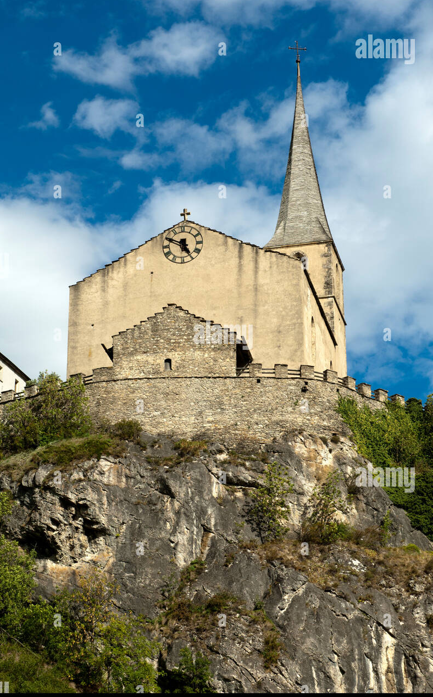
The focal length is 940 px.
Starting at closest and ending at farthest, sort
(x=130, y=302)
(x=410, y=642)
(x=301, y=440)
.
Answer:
(x=410, y=642) < (x=301, y=440) < (x=130, y=302)

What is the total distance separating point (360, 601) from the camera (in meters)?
39.3

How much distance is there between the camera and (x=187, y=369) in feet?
160

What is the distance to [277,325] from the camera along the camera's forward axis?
52685 millimetres

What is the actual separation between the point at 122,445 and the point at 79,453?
6.87 ft

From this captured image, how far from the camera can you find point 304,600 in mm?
38808

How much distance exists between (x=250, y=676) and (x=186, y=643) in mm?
2918

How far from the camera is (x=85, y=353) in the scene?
55.4m

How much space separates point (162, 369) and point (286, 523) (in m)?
11.1

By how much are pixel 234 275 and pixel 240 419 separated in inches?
419

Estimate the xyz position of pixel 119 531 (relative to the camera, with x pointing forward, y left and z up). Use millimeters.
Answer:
(41055, 4255, -8027)

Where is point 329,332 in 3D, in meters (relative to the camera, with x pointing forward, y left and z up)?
(64.46, -7.81, 1.10)

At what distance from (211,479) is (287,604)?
741 centimetres

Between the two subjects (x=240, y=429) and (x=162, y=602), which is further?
(x=240, y=429)

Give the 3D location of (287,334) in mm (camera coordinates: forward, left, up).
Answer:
(52393, -3948, 768)

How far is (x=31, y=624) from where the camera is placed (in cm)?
3797

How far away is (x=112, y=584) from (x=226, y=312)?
19.4 metres

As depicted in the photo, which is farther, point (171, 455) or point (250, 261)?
point (250, 261)

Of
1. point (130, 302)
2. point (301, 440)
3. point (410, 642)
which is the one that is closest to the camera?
point (410, 642)

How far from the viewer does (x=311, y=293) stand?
57.0 metres

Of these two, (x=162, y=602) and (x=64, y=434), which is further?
(x=64, y=434)

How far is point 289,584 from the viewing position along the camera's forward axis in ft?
129

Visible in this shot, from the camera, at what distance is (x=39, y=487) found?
42387 millimetres
